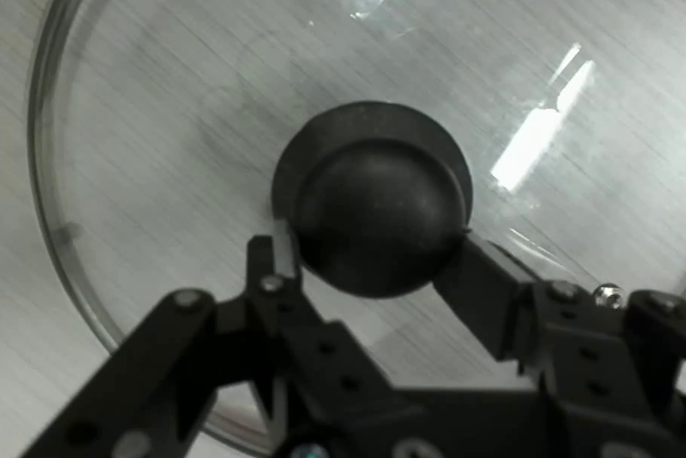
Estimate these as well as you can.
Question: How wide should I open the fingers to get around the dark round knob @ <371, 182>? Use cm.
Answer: 5.8 cm.

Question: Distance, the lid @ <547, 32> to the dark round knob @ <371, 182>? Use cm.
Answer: 8.9 cm.

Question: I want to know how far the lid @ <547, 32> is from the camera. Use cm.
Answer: 18.7 cm.

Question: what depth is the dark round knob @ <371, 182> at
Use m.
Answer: 0.157 m.

